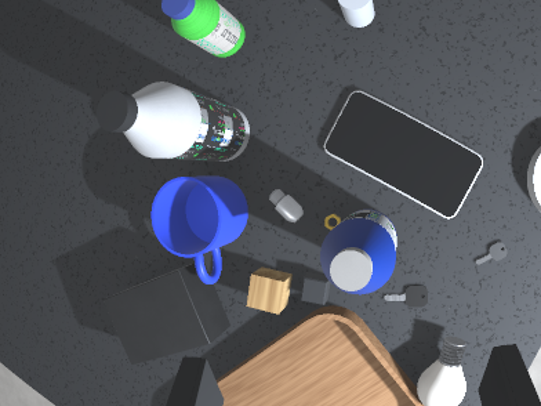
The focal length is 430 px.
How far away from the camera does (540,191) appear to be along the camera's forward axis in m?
0.374

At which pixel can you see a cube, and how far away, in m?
(315,289), 0.448 m

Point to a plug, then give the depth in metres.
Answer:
(286, 206), 0.457 metres

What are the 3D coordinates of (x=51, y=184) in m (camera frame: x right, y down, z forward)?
(-0.327, -0.032, 0.583)

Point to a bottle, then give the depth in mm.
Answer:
(355, 261), 294 mm

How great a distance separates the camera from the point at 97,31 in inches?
21.47

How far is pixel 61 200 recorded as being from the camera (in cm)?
57.9

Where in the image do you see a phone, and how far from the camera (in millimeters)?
(403,153), 430 millimeters

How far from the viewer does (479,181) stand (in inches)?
16.32

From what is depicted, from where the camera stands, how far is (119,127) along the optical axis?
0.971 ft

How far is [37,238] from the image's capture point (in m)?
0.600

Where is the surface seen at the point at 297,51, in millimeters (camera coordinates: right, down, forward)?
(27, -172, 465)

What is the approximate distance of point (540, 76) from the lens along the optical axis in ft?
1.266

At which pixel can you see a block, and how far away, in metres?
(269, 290), 0.452 metres

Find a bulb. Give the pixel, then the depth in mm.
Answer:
(445,379), 391 mm

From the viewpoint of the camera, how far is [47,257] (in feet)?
1.956
